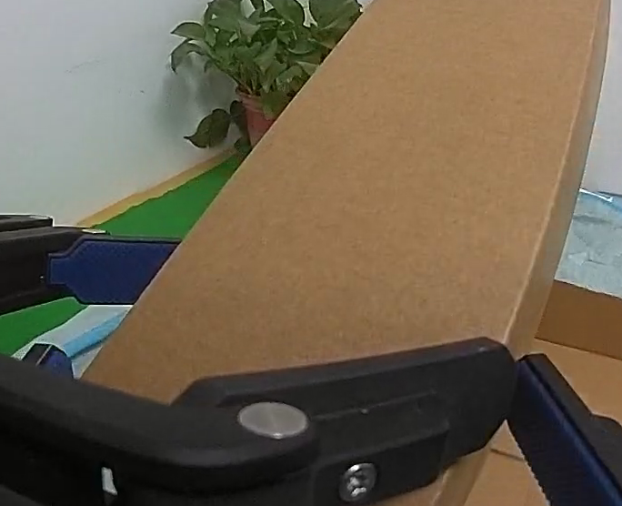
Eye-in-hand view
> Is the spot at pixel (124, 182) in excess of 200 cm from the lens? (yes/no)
no
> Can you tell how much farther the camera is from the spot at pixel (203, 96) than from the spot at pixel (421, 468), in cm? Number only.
88.0
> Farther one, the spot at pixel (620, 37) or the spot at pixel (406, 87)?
spot at pixel (620, 37)
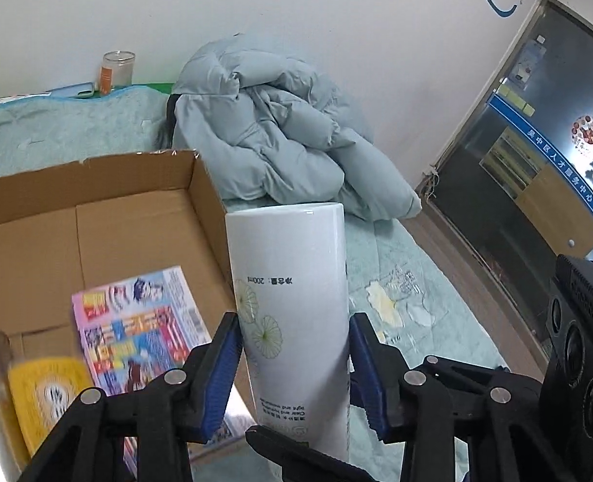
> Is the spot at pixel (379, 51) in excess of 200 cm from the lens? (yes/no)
no
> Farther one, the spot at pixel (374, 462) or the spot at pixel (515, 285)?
spot at pixel (515, 285)
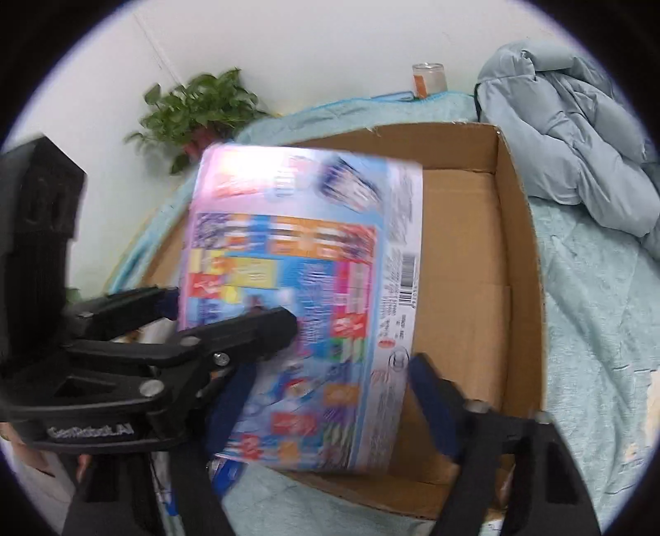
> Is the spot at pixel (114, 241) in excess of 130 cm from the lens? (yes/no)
no
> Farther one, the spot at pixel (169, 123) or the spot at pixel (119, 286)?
spot at pixel (169, 123)
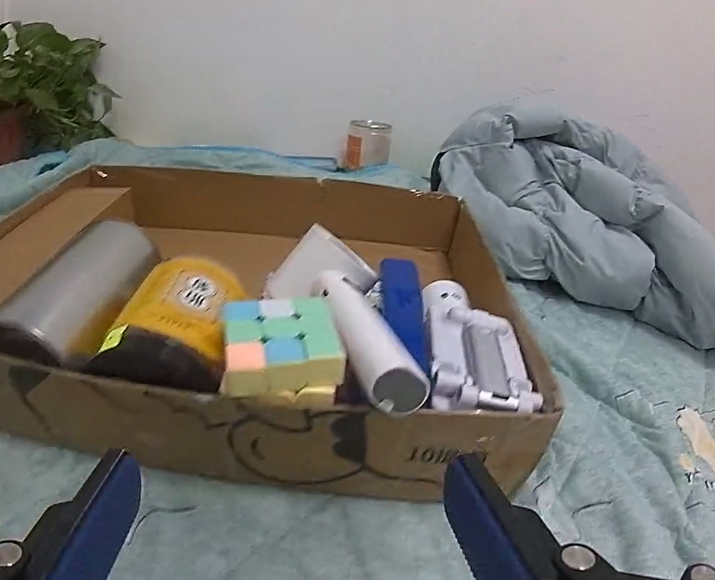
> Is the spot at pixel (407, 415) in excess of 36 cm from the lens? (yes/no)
no
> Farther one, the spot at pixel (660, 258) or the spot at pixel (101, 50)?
spot at pixel (101, 50)
